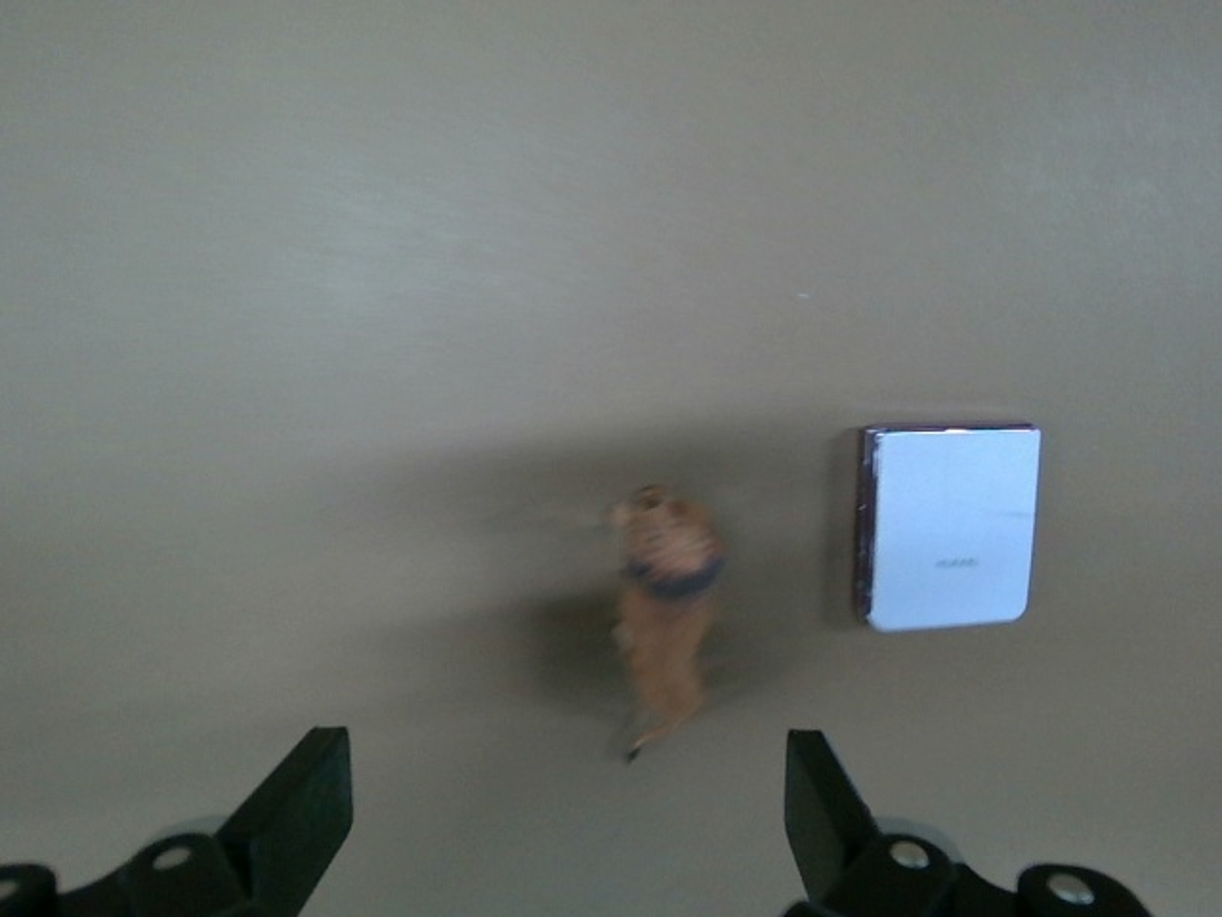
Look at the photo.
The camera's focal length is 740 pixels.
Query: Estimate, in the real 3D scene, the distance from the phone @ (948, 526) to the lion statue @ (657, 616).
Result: roughly 13.2cm
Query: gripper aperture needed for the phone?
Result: roughly 7.8cm
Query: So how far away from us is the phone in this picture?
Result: roughly 31.4cm
